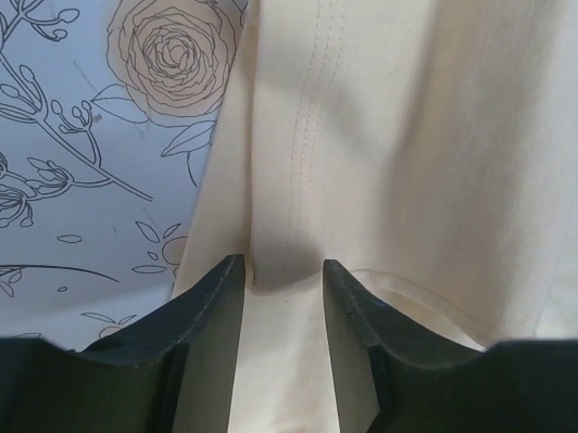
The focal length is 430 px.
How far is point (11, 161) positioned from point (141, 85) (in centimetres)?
4.4

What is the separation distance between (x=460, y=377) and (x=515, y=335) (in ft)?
0.33

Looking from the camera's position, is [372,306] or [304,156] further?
[304,156]

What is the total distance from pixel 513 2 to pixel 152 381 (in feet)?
0.38

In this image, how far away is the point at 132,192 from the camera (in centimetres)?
13.6

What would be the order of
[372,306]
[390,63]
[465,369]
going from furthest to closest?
1. [390,63]
2. [372,306]
3. [465,369]

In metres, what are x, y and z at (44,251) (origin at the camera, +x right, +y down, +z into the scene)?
(-0.079, 0.011, 0.135)

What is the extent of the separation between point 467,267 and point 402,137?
4.6 cm

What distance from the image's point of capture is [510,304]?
12.4 centimetres

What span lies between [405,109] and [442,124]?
0.01 m

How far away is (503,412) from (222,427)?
0.09m

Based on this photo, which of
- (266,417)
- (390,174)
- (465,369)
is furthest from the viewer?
(266,417)

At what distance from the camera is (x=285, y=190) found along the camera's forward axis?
139 mm

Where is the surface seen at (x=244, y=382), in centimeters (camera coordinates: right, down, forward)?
(-1.9, 7.1, 18.1)

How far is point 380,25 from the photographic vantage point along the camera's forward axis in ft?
0.37

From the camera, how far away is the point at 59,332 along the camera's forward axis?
0.15m

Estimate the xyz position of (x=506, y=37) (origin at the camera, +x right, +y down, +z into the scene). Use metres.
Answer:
(0.055, -0.046, 0.108)

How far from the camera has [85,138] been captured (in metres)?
0.12

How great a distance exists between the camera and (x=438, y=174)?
13.1 cm

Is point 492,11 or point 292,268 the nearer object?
point 492,11

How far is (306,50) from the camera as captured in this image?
0.361ft

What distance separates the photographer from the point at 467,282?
0.435ft

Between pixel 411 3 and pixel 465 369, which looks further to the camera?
pixel 411 3
